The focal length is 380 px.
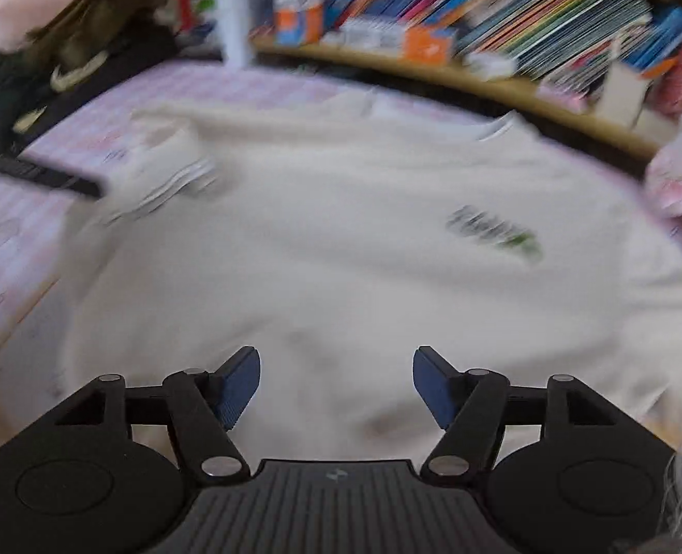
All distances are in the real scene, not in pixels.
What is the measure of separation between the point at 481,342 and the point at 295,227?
0.528ft

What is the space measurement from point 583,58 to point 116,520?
565 mm

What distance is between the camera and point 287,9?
0.44 meters

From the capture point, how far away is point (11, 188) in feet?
1.18

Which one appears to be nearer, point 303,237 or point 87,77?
point 303,237

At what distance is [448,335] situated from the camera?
0.23m

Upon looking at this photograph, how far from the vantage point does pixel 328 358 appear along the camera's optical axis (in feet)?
0.74

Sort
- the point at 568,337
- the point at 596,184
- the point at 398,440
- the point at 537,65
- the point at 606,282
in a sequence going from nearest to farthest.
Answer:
the point at 398,440
the point at 568,337
the point at 606,282
the point at 596,184
the point at 537,65

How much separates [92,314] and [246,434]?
5.96 inches

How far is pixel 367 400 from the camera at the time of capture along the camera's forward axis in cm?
20.8

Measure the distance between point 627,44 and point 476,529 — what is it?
0.54 meters

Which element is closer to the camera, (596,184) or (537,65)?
(596,184)

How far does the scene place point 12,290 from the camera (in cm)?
25.4

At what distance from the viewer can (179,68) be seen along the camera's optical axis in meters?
0.56

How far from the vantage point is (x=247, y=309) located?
0.25 meters

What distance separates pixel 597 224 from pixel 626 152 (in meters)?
0.18

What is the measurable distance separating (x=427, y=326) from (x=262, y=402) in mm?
111

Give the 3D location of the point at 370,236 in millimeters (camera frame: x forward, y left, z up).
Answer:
(288, -22, 31)

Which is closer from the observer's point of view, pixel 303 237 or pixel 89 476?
pixel 89 476

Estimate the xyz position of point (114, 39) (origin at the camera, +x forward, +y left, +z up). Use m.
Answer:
(0.497, 0.400, 0.416)

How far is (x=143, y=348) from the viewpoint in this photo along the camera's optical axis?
227 millimetres

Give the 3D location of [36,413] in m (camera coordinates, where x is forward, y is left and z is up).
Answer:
(0.190, 0.206, -0.096)

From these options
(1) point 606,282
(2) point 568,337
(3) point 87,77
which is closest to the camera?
(2) point 568,337
